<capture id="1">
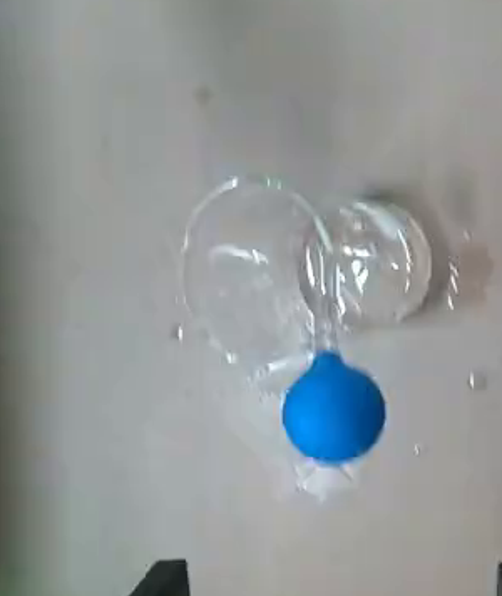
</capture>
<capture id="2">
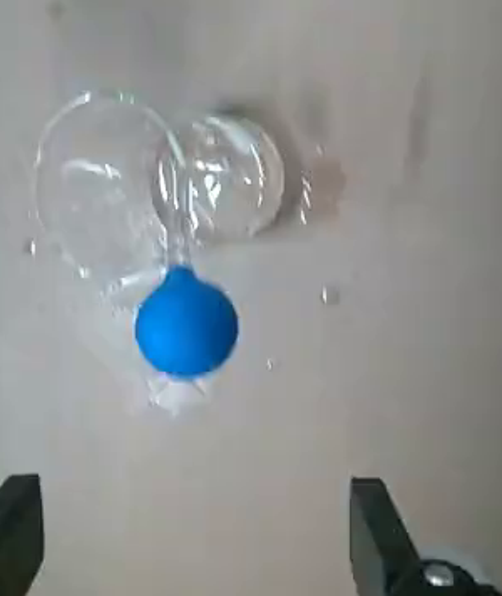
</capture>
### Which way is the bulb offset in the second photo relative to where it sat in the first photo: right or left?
left

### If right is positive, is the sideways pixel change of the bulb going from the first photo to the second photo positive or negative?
negative

